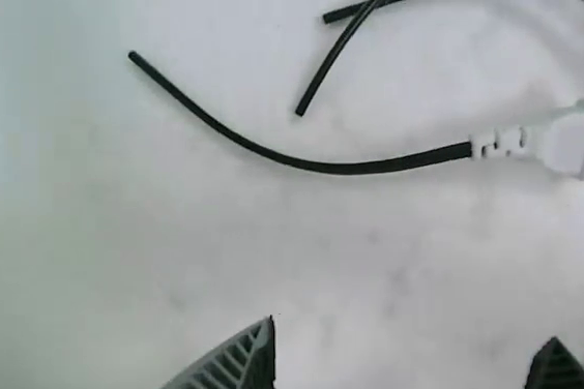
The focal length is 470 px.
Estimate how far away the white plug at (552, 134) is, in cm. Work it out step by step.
True span ≈ 1.8 cm
Endpoints: (545, 114), (565, 172)
Span in pixels = √((565 - 545)² + (172 - 114)²) = 61 px
Distance = focal length × true span / span in pixels = 470 × 1.8 / 61 = 13.9 cm
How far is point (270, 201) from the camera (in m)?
0.154
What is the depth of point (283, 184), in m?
0.154
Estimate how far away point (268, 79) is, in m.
0.153
